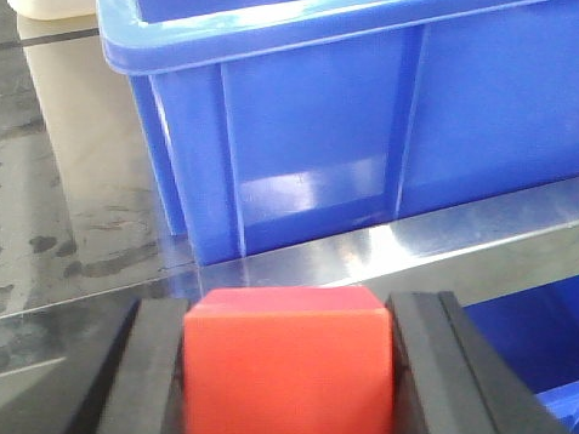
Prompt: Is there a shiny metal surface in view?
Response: Yes, there is.

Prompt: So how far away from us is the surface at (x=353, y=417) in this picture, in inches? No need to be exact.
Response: 4

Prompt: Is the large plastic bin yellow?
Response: No, the bin is blue.

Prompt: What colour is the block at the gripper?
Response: Red-orange.

